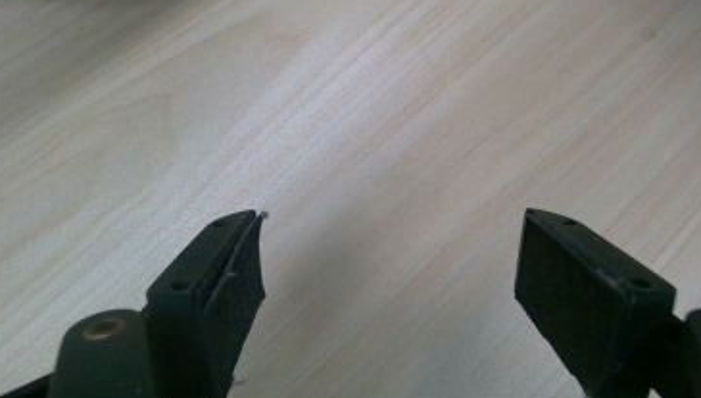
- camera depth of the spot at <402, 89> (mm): 162
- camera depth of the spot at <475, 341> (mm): 148
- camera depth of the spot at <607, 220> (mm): 160
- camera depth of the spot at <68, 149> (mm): 146
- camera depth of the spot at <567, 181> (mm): 161
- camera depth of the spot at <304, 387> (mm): 141
